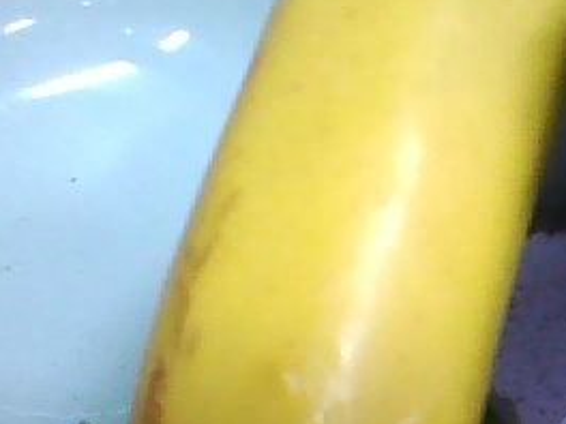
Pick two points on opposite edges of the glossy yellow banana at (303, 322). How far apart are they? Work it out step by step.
Physical size: about 3.5 cm
Edges: (166, 299), (493, 356)
Size in the image = sqrt((493 - 166)^2 + (356 - 299)^2) = 332 px
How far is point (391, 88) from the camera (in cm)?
10.8
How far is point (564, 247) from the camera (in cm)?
35.5
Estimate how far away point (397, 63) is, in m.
0.11
